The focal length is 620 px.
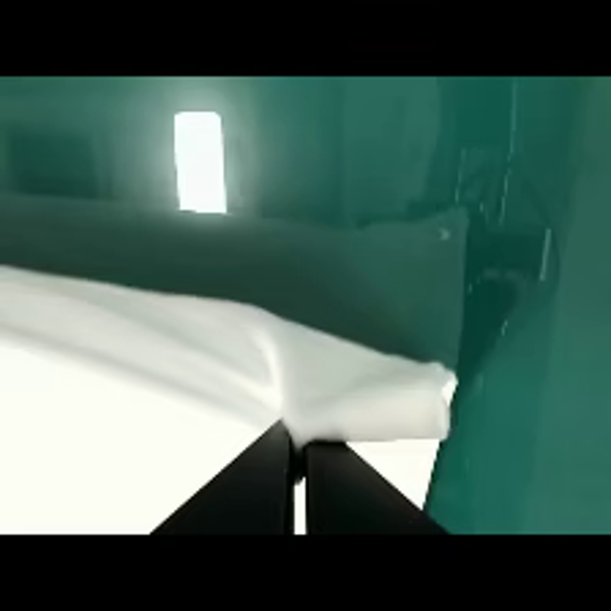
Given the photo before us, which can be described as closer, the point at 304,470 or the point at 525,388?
the point at 304,470

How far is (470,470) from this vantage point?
0.981ft

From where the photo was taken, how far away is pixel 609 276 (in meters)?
0.26

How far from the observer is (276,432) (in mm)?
152

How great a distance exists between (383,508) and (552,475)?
215 mm

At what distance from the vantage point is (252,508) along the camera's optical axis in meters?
0.11

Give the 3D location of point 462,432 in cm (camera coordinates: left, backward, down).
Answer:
(-9.2, -29.3, 4.4)

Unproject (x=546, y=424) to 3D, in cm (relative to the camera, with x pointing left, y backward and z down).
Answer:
(-12.7, -28.3, 3.8)

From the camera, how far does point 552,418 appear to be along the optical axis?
11.09 inches

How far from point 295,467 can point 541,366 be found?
167 mm

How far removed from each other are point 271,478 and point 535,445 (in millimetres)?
204

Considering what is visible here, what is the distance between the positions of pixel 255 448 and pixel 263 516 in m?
0.03

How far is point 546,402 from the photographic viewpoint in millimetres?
280

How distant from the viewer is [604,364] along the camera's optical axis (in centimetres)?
26.9

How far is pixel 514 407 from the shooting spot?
0.28 metres

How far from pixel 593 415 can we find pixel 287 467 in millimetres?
199

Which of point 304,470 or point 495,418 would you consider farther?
point 495,418

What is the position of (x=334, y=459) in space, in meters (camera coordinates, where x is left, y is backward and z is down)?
(-0.015, -0.134, 0.026)

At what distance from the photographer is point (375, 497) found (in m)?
0.12
